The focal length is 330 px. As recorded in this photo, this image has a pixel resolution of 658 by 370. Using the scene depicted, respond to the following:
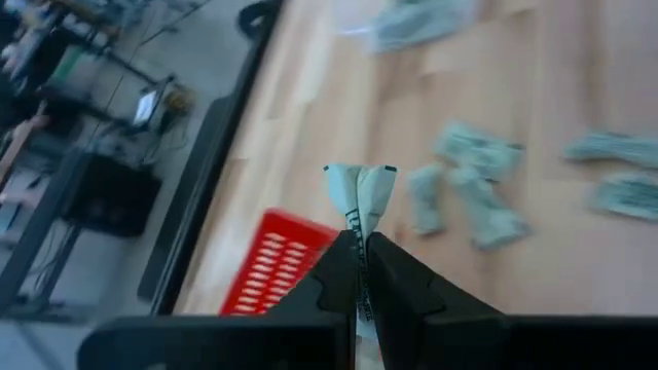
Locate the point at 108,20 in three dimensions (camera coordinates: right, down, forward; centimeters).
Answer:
(-215.0, -161.6, 316.7)

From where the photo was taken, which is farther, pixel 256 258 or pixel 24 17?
pixel 24 17

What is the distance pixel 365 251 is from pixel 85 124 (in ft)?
11.37

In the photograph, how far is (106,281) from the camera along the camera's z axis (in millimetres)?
2362

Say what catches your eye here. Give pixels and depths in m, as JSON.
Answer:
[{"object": "red basket", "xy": [269, 276], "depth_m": 0.284}, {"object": "packet", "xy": [361, 222], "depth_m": 0.104}]

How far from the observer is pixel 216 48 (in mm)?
2830

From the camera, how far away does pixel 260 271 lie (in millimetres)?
278

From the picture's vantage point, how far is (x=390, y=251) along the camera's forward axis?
0.295 feet

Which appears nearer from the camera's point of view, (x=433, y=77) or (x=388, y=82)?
(x=433, y=77)

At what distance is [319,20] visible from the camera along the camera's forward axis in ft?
1.49

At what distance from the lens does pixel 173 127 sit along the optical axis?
2677 mm

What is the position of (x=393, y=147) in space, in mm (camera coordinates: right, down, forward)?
(54, -36, 296)

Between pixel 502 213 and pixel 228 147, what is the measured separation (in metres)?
0.36

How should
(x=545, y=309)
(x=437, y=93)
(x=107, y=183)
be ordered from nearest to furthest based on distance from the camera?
(x=545, y=309) < (x=437, y=93) < (x=107, y=183)

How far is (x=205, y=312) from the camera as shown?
36.0 centimetres

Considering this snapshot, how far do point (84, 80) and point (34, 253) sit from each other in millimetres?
1586

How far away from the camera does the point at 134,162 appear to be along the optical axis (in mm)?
2678
